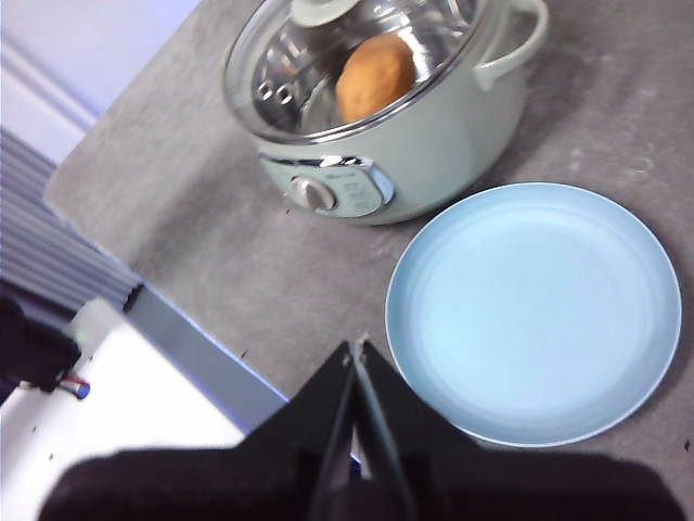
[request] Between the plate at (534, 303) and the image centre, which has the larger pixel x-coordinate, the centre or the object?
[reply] The object.
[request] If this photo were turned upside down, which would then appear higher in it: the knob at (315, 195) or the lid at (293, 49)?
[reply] The knob.
